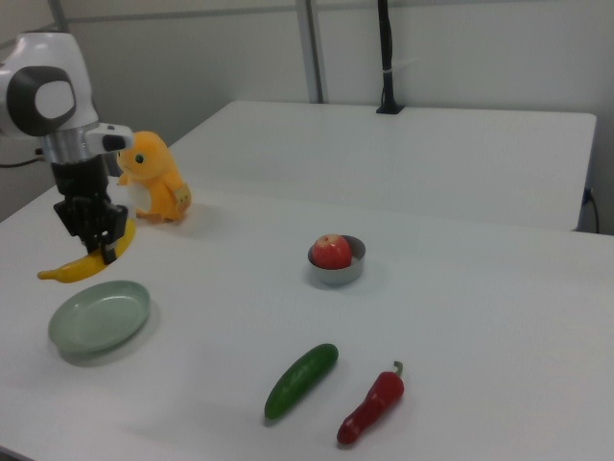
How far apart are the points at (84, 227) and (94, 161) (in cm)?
11.8
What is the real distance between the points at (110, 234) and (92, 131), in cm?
16.3
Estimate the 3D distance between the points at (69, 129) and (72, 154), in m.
0.036
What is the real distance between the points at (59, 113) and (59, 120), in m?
0.012
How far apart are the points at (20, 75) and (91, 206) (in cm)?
23.5
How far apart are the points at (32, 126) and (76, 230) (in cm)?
24.5
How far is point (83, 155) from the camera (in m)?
0.853
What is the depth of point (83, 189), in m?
0.875
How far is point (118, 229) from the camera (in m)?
0.912
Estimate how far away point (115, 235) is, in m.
0.920
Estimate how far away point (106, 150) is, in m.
0.868
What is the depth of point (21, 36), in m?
0.787
